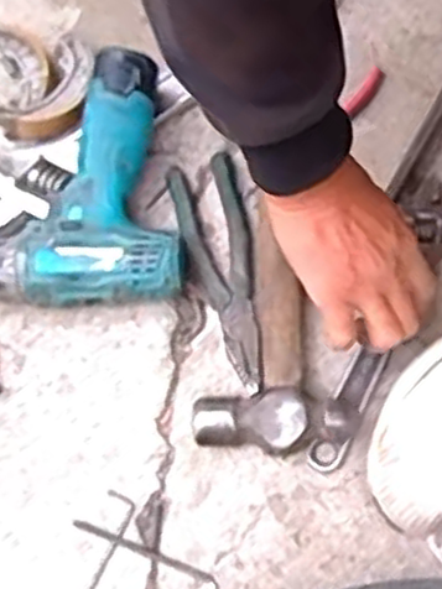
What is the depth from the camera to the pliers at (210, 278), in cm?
65.3
